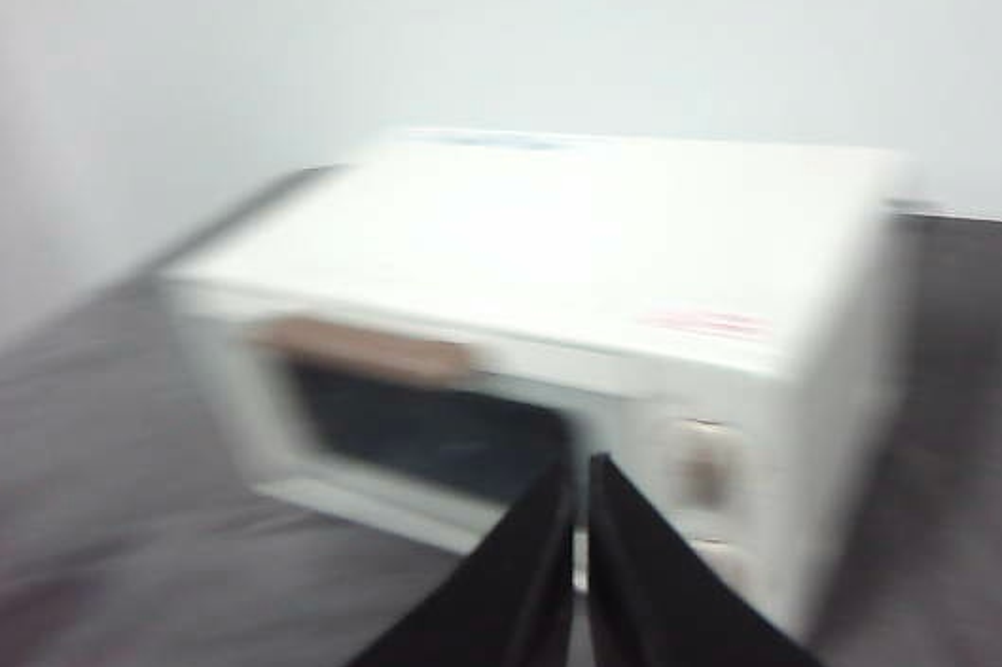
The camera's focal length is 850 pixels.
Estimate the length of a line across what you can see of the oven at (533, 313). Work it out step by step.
True size ~ 25.7 cm
Edges: (478, 538), (577, 137)
Size in the image = sqrt((577 - 478)**2 + (538 - 137)**2) = 413 px
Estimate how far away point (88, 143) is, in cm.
134.2
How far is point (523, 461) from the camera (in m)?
0.447
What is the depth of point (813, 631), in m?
0.458
